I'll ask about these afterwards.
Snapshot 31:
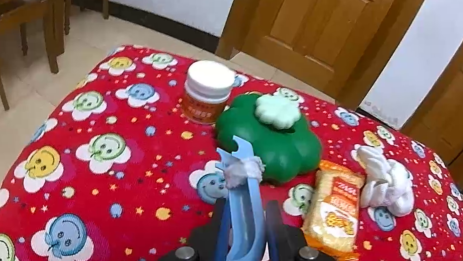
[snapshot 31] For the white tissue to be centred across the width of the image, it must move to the left.
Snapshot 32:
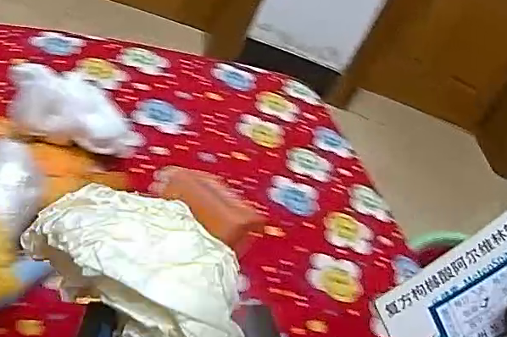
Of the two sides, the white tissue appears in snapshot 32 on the left.
